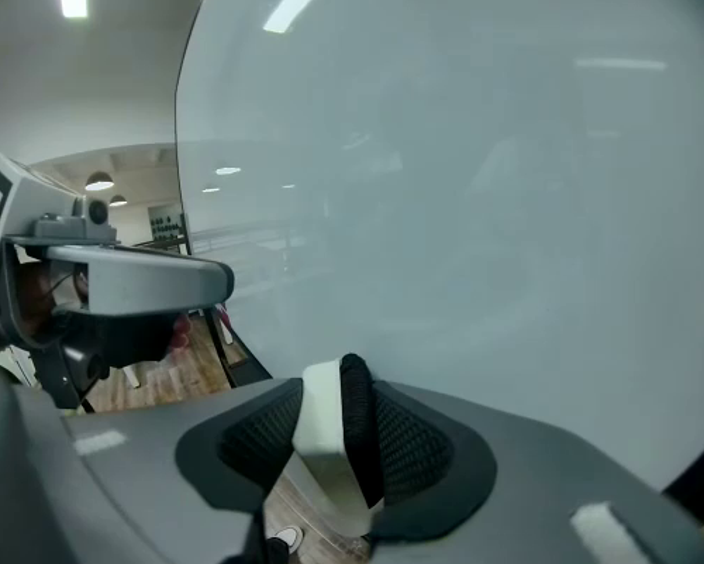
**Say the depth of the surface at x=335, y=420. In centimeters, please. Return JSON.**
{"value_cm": 8.7}

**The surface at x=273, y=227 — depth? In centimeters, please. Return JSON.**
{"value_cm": 18.9}

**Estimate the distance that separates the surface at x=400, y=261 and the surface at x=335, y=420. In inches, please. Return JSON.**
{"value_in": 3.2}

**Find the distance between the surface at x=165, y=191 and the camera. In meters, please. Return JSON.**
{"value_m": 3.393}

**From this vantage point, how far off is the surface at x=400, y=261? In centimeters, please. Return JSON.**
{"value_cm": 10.5}

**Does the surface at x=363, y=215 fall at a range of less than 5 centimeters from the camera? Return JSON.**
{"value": false}

